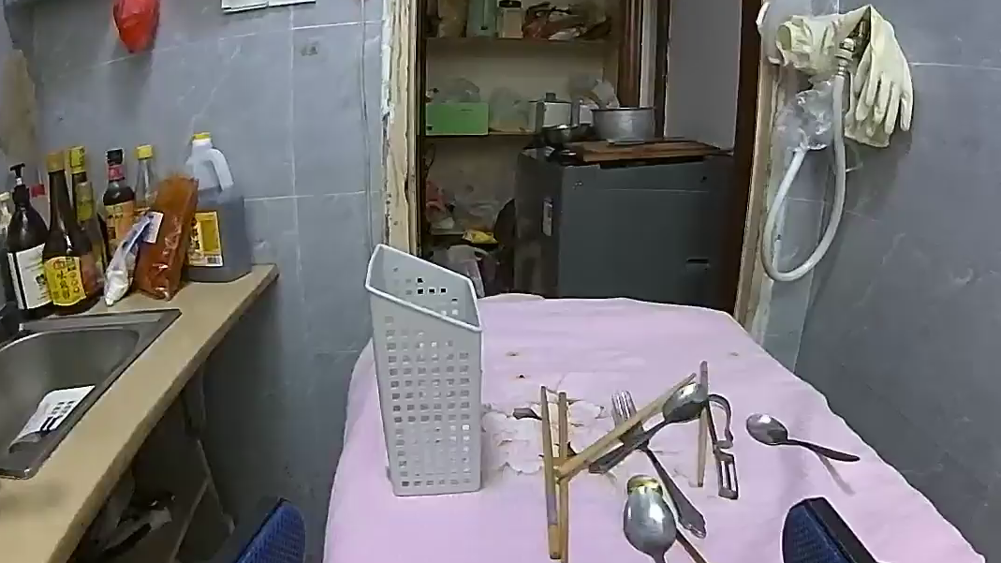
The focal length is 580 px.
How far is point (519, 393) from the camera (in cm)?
57.6
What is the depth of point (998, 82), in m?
0.573
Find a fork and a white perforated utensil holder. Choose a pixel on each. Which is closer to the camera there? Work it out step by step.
Fork: pixel (624, 406), depth ≈ 56.0 cm
White perforated utensil holder: pixel (425, 321), depth ≈ 36.9 cm
Compare the depths: 36.9 < 56.0
Closer: white perforated utensil holder
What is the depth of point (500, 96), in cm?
217.0
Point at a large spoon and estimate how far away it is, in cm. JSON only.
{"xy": [691, 397], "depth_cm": 55.0}
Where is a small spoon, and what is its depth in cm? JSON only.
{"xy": [769, 431], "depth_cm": 50.9}
